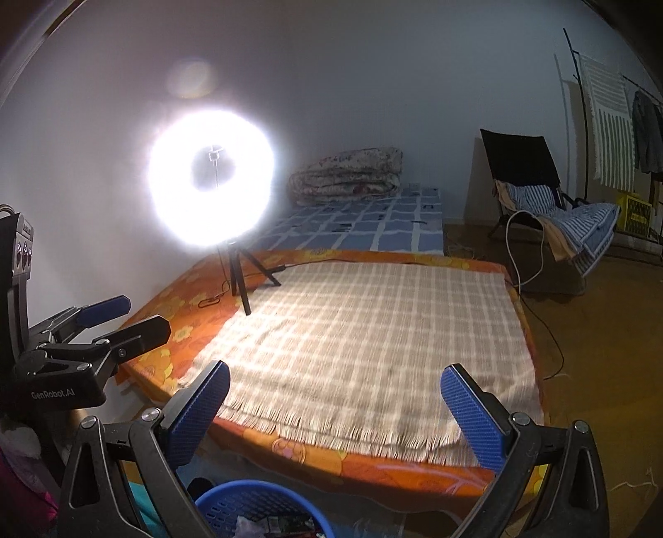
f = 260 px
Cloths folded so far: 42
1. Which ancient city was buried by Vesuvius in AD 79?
Pompeii was buried by the eruption of Vesuvius in AD 79.
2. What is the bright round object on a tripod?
A ring light
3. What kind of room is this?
A bedroom
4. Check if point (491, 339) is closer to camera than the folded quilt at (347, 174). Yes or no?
yes
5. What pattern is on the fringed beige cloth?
Plaid checks
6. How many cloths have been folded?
42 cloths
